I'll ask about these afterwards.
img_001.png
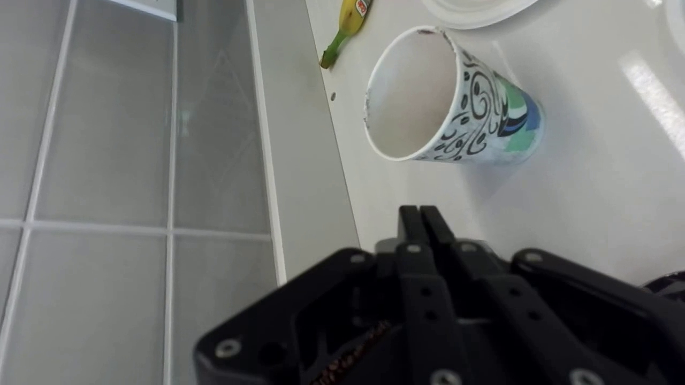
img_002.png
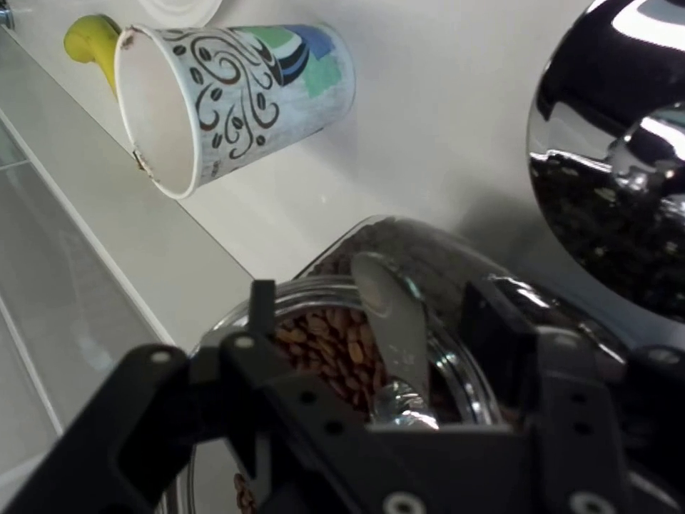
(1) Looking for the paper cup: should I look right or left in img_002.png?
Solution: Left
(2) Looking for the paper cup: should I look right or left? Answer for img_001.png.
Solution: Right
